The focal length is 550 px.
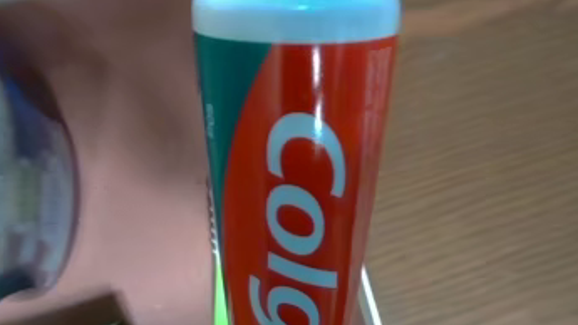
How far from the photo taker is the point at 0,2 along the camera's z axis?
0.830 ft

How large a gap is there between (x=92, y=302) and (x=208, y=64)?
21.4 centimetres

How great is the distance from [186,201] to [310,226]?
20.4 cm

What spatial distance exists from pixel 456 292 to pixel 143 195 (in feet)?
0.53

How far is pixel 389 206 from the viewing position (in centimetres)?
27.4

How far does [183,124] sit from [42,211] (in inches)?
3.52

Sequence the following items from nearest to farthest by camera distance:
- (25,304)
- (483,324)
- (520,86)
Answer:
(25,304), (483,324), (520,86)

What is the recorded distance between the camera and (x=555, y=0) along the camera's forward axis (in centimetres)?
30.6

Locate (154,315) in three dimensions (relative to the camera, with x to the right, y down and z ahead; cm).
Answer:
(-6.2, 7.1, 24.5)

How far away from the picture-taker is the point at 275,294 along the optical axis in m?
0.06

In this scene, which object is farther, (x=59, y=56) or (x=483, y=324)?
(x=483, y=324)

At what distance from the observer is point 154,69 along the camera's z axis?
0.857ft

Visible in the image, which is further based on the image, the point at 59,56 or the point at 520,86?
the point at 520,86

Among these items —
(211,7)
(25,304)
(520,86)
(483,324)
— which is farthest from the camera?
(520,86)

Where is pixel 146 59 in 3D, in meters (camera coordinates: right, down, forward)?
(-0.068, -0.048, 0.261)

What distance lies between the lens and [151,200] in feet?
0.83

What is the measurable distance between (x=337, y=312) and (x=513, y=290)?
25.0 centimetres

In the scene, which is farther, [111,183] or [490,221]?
[490,221]

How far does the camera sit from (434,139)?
0.28 m

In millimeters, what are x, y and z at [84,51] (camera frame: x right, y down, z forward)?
(-96, -52, 256)

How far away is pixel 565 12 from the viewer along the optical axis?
0.31 metres

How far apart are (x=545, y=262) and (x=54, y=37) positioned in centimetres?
26.9

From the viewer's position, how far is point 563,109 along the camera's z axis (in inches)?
11.75
